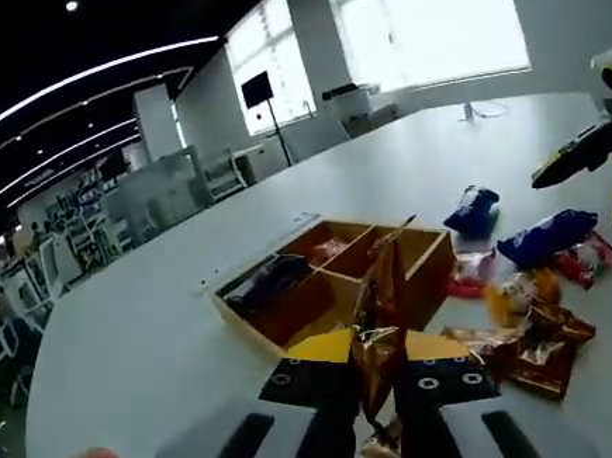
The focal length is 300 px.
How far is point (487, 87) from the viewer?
177.8 cm

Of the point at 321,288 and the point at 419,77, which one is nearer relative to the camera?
the point at 321,288

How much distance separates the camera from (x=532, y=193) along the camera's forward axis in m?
0.350

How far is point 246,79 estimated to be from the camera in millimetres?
3946

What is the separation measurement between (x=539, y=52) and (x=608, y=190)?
78.30 inches

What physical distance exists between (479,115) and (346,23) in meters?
2.084

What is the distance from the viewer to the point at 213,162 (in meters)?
3.096

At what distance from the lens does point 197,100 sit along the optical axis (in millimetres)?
5221

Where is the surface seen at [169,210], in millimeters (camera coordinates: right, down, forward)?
(-619, -66, 1227)

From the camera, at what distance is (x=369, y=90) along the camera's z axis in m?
2.215

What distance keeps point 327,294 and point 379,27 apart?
273.3 cm

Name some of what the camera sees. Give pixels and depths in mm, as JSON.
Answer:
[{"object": "white counter", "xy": [187, 315], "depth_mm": 404}, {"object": "dark packet", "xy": [269, 281], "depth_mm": 285}, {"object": "gold-brown nut packet", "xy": [376, 350], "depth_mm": 92}, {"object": "wooden tray", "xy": [429, 270], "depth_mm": 259}]

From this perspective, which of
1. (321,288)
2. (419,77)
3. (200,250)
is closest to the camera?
(321,288)

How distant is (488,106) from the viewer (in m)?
1.247

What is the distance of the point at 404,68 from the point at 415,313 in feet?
8.559

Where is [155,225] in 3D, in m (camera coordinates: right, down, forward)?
(-0.682, 0.004, 1.205)

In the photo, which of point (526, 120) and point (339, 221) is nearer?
point (339, 221)

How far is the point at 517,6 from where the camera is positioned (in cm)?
123.6
